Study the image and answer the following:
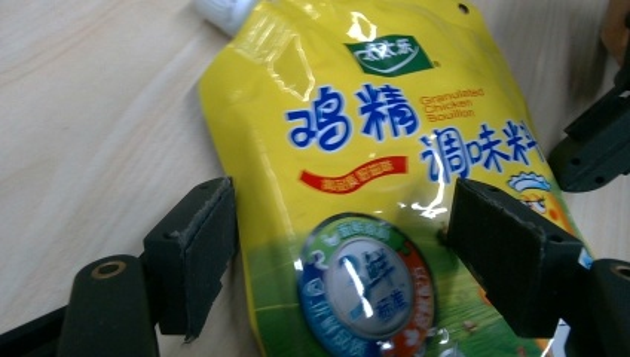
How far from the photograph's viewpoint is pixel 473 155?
0.113m

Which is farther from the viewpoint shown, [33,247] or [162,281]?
[33,247]

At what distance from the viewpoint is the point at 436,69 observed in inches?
4.90

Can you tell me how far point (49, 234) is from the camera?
93mm

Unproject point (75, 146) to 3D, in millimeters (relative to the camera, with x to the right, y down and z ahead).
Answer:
(-76, -10, 102)

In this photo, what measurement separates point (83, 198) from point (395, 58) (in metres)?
0.116

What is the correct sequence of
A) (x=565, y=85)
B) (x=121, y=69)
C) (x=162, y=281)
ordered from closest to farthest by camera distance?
(x=162, y=281)
(x=121, y=69)
(x=565, y=85)

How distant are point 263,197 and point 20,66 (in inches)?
3.67

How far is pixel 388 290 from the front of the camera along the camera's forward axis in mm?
92

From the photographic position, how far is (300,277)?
3.49 inches

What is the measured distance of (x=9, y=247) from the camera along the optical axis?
89mm

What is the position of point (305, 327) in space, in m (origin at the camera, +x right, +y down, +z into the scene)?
(-0.003, 0.040, 0.086)

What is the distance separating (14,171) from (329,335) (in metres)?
0.104

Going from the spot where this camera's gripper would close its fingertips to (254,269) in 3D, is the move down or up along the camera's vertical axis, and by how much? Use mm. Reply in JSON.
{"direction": "down", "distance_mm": 18}

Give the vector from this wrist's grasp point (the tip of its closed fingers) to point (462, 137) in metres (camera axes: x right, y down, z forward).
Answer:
(0.043, -0.022, 0.001)

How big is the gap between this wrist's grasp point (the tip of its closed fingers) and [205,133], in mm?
54

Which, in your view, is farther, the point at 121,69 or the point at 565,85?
the point at 565,85

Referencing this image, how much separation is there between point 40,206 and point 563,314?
136 millimetres

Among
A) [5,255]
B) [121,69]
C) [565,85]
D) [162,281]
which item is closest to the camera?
[162,281]

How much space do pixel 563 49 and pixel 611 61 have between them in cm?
3.7

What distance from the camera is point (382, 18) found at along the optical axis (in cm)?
12.8

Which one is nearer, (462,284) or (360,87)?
(462,284)

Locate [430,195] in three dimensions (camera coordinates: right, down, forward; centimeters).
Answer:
(3.7, 0.5, 10.4)

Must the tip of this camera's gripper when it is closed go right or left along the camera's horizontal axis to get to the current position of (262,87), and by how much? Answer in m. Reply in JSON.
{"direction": "left", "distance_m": 0.027}

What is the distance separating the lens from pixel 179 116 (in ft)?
0.373

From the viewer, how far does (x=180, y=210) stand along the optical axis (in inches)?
2.79
